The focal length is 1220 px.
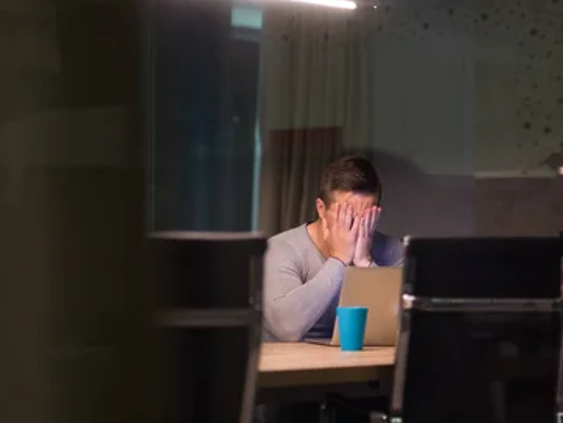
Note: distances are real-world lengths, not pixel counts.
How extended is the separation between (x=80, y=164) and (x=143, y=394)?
159mm

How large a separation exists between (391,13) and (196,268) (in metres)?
5.24

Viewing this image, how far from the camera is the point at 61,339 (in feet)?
2.67

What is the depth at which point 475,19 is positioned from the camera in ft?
19.5

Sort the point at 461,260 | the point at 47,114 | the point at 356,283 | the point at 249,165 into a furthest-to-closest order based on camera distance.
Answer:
the point at 249,165 > the point at 356,283 > the point at 461,260 > the point at 47,114

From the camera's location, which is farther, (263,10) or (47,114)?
(263,10)

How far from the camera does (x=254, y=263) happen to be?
6.32ft

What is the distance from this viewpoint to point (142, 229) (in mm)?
800

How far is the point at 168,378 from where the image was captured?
0.83m

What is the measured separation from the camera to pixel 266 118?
592 cm

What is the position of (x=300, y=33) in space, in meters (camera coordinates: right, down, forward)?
(0.10, -0.88, 6.03)

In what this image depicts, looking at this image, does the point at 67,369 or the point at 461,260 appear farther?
the point at 461,260

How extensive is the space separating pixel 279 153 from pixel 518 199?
1.18 meters

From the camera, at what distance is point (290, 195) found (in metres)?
5.90

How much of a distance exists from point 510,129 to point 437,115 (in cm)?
42

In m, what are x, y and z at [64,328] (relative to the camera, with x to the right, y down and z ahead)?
(-0.14, 0.08, 0.82)

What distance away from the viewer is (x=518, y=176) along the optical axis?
5.80 metres

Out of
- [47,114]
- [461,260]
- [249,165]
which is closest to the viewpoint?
[47,114]

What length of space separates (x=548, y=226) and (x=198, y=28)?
4.20 meters

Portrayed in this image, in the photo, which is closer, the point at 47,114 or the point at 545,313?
the point at 47,114

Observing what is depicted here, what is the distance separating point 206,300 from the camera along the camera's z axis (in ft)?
4.91

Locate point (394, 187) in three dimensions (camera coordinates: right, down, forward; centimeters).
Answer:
(58, -12, 620)

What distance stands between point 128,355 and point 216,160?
1.70 ft
